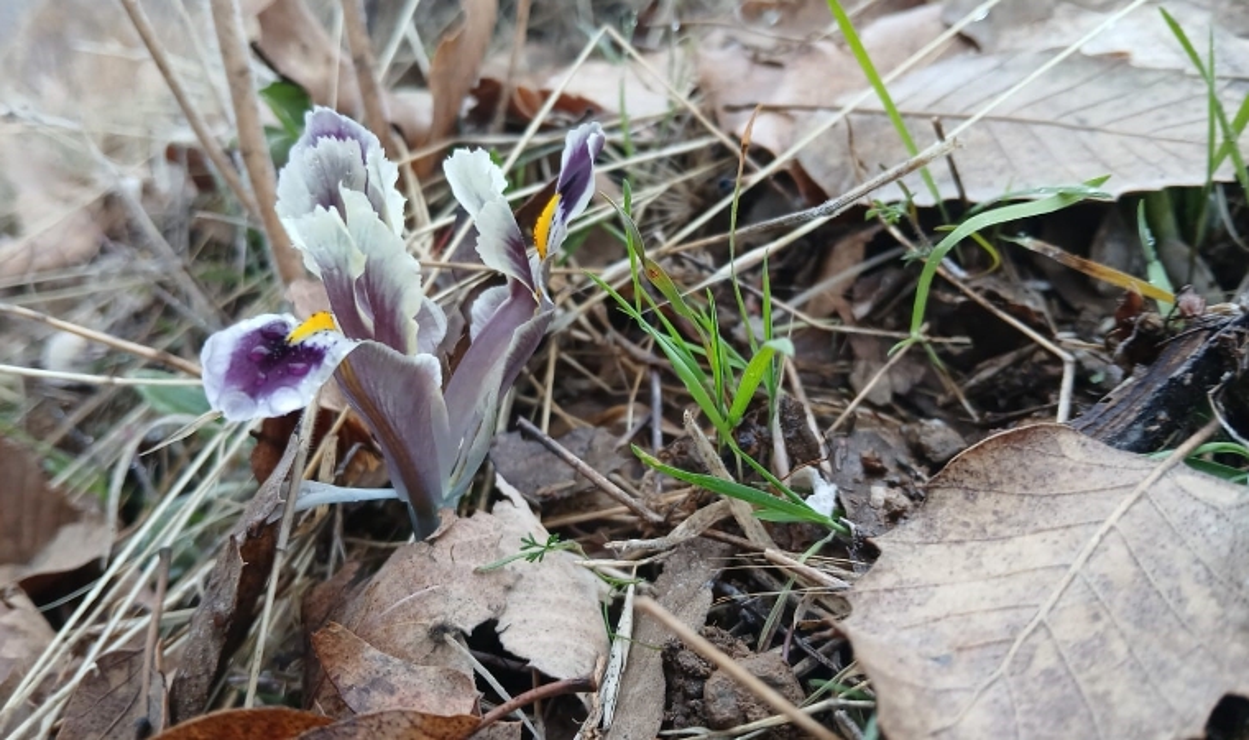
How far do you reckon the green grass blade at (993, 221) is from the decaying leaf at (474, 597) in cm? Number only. 11.3
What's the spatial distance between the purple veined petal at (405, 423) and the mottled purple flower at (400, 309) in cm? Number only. 2.1
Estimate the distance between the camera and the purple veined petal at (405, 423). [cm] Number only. 19.9
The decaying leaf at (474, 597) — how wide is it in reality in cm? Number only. 4.6
